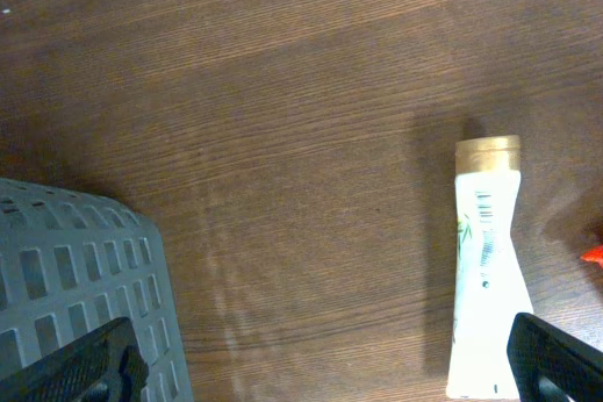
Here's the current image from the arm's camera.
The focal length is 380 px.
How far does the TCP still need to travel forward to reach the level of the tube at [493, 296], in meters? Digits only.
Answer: 0.163
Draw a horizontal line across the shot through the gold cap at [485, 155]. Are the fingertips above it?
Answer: no
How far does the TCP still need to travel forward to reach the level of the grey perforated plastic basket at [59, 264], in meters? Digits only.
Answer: 0.106
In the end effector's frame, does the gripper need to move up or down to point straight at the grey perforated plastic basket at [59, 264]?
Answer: down
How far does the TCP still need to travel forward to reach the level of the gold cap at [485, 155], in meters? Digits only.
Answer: 0.209
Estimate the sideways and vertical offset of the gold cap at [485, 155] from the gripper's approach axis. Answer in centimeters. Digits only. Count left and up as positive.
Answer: [-12.4, -2.3]
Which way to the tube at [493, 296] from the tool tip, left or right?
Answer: right
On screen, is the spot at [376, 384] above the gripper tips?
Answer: no
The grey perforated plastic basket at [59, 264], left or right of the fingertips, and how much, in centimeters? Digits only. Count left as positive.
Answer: +15.2
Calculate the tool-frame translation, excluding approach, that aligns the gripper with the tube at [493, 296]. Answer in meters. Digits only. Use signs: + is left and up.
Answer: [-0.132, -0.125]
